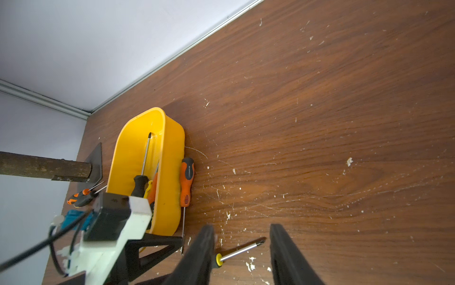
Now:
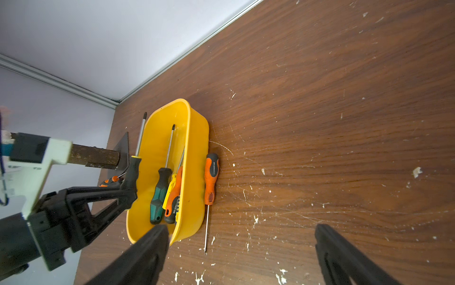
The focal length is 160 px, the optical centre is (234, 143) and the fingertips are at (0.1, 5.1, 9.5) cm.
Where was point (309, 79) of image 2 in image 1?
[271, 89]
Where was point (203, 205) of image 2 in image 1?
[179, 207]
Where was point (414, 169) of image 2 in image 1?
[347, 159]
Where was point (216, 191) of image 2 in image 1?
[192, 193]
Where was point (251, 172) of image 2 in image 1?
[223, 172]
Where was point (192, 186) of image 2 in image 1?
[167, 190]
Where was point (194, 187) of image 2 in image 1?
[169, 190]
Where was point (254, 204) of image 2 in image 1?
[227, 202]
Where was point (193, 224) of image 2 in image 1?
[169, 227]
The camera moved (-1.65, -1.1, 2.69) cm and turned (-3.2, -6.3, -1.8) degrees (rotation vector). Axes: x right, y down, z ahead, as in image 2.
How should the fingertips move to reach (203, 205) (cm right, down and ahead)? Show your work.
In image 1: (179, 207)
Lens distortion: small
Corrected for the turn = (179, 207) rotated by (3.2, 6.3, 1.8) degrees = (197, 194)
Parallax in y = 194 − 205 = -11 px
Pixels from centre = 194 − 143 = 51 px
Depth = (focal length × move down − pixels from centre × move ahead) / parallax = (160 × (-1.1) − 51 × 2.69) / (-11) = (-176 − 137.19) / (-11) = -313.19 / (-11) = 28.5 cm
Right of the camera ≈ -5.6 cm
Down from the camera ≈ 10.3 cm
Offset = (right, down, depth) − fingertips = (-5.6, 10.3, 28.5) − (0.1, 5.1, 9.5) = (-5.7, 5.2, 19.0) cm
Between the fingers? no
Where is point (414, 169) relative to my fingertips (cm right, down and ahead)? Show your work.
In image 1: (347, 159)
Lens distortion: small
Corrected for the turn = (347, 159) rotated by (3.2, 6.3, 1.8) degrees = (375, 155)
Parallax in x = 375 − 414 = -39 px
Pixels from centre = 375 − 234 = 141 px
Depth = (focal length × move right − pixels from centre × move ahead) / parallax = (160 × (-1.65) − 141 × 2.69) / (-39) = (-264 − 379.29) / (-39) = -643.29 / (-39) = 16.5 cm
Right of the camera ≈ 18.7 cm
Down from the camera ≈ 2.5 cm
Offset = (right, down, depth) − fingertips = (18.7, 2.5, 16.5) − (0.1, 5.1, 9.5) = (18.6, -2.6, 7.0) cm
Between the fingers? no
